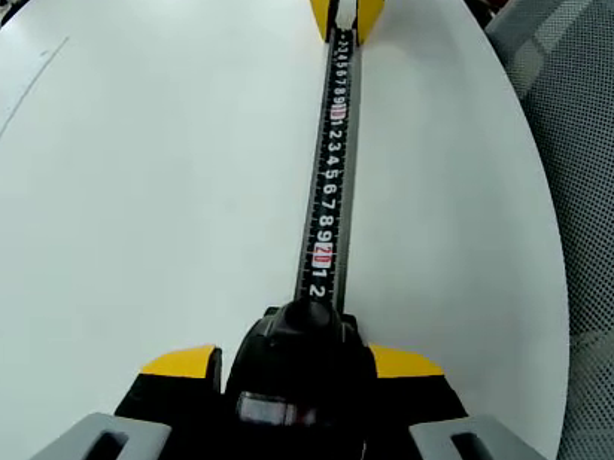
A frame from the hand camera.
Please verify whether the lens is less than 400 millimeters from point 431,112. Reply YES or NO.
YES

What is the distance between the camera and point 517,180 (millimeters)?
about 199 millimeters

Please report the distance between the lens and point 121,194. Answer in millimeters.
about 206 millimeters

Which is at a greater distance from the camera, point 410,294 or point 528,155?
point 528,155

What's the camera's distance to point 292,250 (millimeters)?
about 187 millimeters

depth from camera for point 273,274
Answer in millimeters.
about 182 millimeters

